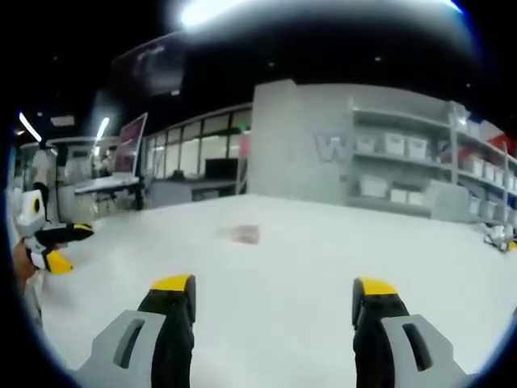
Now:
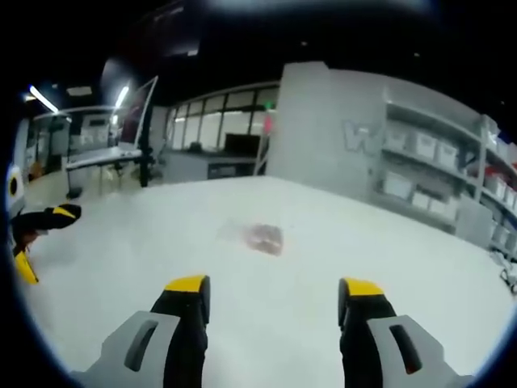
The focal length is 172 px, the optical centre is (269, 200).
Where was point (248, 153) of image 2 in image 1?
[228, 177]
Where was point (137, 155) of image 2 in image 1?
[135, 182]
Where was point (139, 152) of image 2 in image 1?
[137, 179]
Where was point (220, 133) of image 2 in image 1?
[199, 159]
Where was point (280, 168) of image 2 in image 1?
[260, 186]
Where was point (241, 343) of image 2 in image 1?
[230, 291]
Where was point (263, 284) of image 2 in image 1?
[244, 259]
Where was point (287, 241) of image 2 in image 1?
[263, 235]
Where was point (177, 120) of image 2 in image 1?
[157, 150]
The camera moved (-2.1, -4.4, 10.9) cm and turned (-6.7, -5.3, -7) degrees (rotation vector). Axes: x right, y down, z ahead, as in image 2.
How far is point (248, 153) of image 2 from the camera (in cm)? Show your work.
Match in image 1: (228, 177)
Lens distortion: small
Without the rotation = (228, 177) rotated by (6.7, 5.3, 7) degrees = (248, 153)
Shift in x = 248 - 248 = 0 px, too small to triangulate
Depth by eye ≈ 286.6 cm
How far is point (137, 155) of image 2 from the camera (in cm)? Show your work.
Match in image 1: (135, 182)
Lens distortion: too large to triangulate
Depth by eye ≈ 39.8 cm
